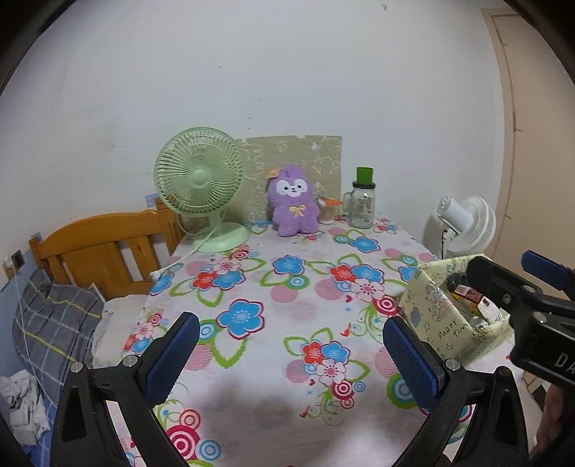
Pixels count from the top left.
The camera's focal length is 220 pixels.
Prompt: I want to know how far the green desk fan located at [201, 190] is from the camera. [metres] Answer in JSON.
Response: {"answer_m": 0.455}

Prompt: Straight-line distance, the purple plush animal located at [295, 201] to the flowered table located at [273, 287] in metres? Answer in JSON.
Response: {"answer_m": 0.286}

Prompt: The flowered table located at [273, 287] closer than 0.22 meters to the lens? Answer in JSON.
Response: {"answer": false}

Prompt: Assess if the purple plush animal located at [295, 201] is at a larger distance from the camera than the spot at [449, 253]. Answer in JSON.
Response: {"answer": false}

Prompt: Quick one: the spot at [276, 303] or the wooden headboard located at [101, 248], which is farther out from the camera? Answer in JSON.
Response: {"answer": "wooden headboard located at [101, 248]"}

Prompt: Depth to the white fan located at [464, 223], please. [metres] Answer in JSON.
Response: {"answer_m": 0.677}

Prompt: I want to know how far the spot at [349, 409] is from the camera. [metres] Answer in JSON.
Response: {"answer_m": 0.211}

